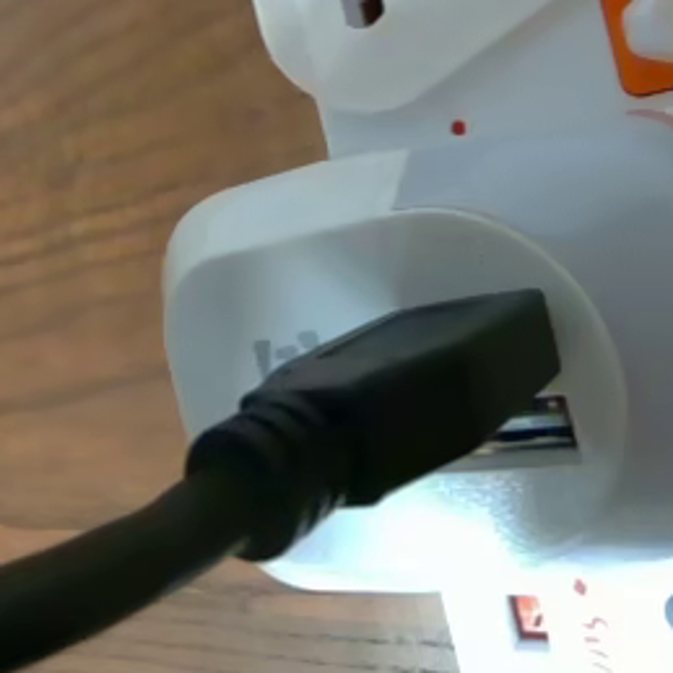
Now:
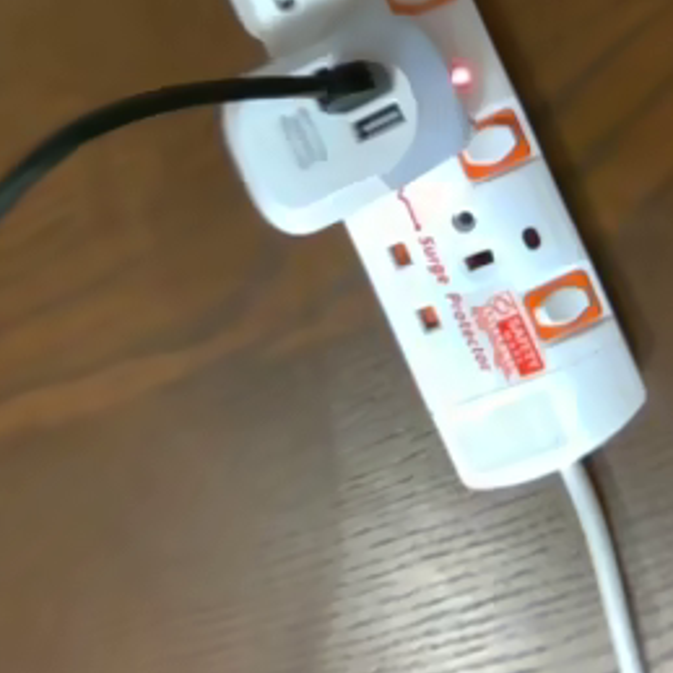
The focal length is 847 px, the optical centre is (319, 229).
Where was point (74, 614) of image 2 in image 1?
out of view
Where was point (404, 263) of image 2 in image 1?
[533, 637]
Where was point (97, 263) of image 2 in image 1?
[47, 372]
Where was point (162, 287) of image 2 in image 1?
[131, 442]
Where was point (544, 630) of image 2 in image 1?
out of view
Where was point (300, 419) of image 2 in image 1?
out of view
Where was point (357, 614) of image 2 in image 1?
out of view
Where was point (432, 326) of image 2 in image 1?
out of view
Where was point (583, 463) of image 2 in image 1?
out of view
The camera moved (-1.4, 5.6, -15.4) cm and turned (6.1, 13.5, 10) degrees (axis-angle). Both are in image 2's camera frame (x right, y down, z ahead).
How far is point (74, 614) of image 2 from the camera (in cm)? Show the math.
In image 1: out of view, so can't triangulate
Depth ≈ 35.5 cm
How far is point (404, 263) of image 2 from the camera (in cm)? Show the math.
In image 1: (533, 637)
Lens distortion: small
Corrected for the turn = (533, 637) rotated by (-6.1, -13.5, -10) degrees = (412, 707)
Shift in y = 707 - 263 = 444 px
Pixels from centre = 707 - 229 = 478 px
Depth = (focal length × move down - pixels from centre × move ahead) / shift = (847 × 5.6 - 478 × (-15.4)) / 444 = (4743.2 - (-7361.2)) / 444 = 12104.4 / 444 = 27.3 cm
